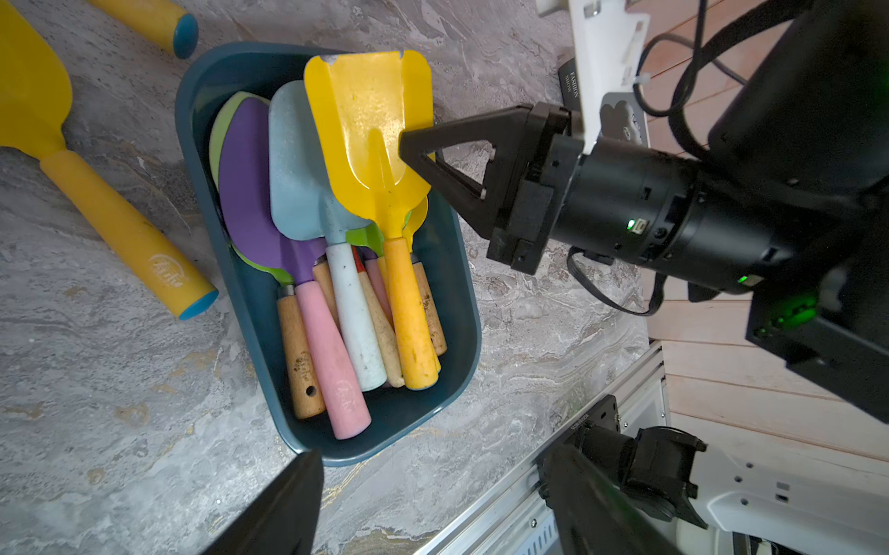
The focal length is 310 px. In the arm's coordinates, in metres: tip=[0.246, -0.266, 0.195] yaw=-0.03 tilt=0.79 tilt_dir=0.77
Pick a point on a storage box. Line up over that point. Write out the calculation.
Storage box: pixel (192, 124)
Where the gripper would land: (319, 379)
Offset right in the picture ≈ -0.070 m
Offset up in the picture ≈ 0.132 m
Picture right, in the arm's axes = (cos(yaw), sin(yaw)) = (cos(-0.03), sin(-0.03)) = (1.000, -0.030)
Picture up, in the arm's axes = (-sin(yaw), cos(yaw)) = (0.030, 1.000)
Move = offset right * picture right + offset up * picture up = -0.070 * (1.000, -0.030) + 0.132 * (0.030, 1.000) = (-0.066, 0.134) m
New position = tip + move = (0.246, -0.266) + (-0.066, 0.134) = (0.180, -0.132) m
Distance to move = sqrt((-0.066)^2 + 0.134^2) = 0.149 m
Lined up to begin with (within 0.02 m)? 0.149 >= 0.02, so no
